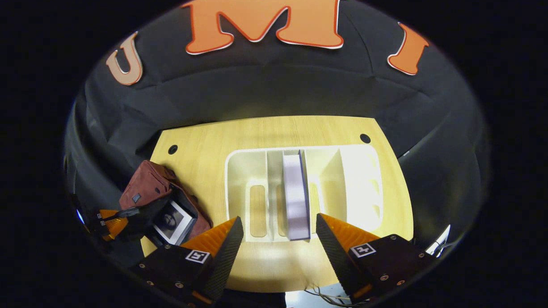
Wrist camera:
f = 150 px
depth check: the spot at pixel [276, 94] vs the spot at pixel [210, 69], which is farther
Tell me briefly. The more distant is the spot at pixel [276, 94].
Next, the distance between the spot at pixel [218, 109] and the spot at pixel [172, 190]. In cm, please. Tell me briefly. The distance is about 37.9 centimetres.
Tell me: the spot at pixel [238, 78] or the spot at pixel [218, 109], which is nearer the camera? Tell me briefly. Closer: the spot at pixel [238, 78]
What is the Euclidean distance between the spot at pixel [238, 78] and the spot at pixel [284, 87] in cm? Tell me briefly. About 15.1 centimetres, straight-line.
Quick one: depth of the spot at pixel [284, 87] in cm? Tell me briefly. Roughly 42.4 centimetres from the viewpoint.
